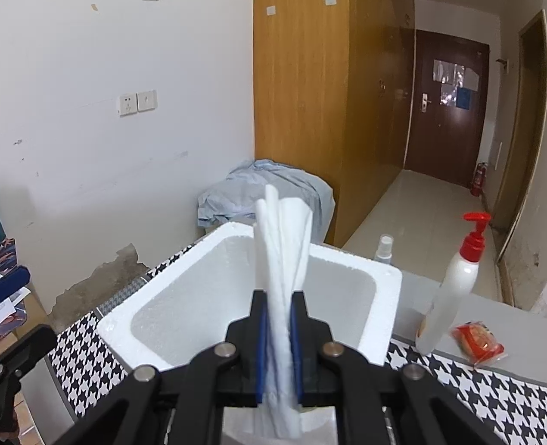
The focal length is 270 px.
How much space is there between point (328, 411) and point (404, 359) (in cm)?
24.2

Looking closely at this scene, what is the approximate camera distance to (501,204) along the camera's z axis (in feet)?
6.06

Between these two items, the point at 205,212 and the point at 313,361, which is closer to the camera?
the point at 313,361

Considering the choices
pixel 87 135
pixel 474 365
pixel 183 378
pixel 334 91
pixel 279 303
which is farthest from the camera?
pixel 334 91

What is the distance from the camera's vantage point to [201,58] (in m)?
1.08

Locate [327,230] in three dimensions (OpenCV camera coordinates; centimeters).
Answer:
(30.1, 4.2, 145.5)

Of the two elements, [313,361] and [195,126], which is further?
[195,126]

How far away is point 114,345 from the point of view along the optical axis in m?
0.14

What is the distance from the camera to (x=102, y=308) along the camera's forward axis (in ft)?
1.18

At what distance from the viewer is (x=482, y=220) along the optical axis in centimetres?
21.1

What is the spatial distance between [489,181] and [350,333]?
132.50 inches

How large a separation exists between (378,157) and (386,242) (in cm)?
192.2

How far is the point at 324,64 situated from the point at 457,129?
2697 mm

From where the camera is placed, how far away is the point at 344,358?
71 mm

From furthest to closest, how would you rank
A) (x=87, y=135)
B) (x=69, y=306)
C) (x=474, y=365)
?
1. (x=69, y=306)
2. (x=87, y=135)
3. (x=474, y=365)

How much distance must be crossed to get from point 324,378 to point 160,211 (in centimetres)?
126.8

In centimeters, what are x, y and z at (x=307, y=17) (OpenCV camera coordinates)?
(17.1, -106.4, 105.6)

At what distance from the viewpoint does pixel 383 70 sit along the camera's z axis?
5.174ft

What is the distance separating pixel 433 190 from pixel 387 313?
10.615 ft

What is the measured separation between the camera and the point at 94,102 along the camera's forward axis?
760mm

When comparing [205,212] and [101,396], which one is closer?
[101,396]

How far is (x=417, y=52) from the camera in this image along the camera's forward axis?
256.2 centimetres

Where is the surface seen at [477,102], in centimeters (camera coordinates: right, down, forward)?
(259.8, -156.7, 236.3)
